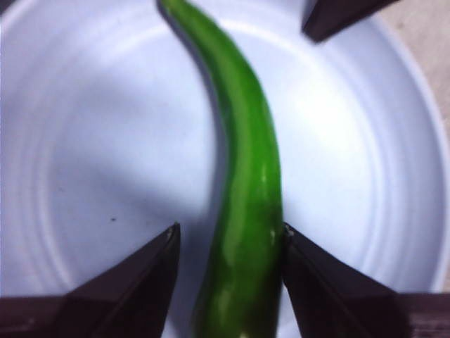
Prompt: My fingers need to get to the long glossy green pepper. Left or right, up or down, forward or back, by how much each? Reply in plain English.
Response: The TCP reaches the long glossy green pepper after a tool-frame translation of 0.2 cm to the right, 1.3 cm down and 2.7 cm back.

